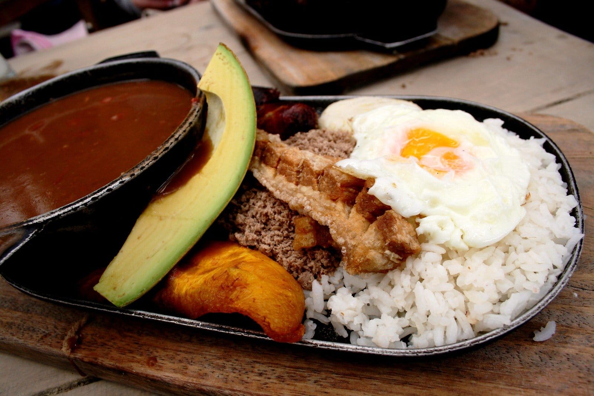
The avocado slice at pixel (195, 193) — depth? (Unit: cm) 23.7
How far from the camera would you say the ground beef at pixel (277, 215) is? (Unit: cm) 25.1
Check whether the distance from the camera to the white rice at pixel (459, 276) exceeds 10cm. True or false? True
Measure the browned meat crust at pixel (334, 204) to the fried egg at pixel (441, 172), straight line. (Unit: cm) 5.3
